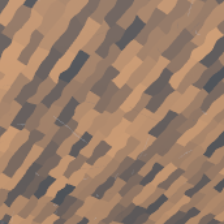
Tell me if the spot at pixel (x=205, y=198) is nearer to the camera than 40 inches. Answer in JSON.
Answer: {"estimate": true}
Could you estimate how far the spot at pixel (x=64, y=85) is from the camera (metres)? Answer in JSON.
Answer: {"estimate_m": 0.44}
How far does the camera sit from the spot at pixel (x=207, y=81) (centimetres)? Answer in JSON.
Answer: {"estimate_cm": 42}
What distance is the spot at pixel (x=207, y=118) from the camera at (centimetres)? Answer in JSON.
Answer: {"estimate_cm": 45}
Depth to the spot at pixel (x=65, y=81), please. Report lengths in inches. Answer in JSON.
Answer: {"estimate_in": 17}
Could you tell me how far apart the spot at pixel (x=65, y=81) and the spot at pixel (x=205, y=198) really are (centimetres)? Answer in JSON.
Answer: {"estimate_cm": 21}
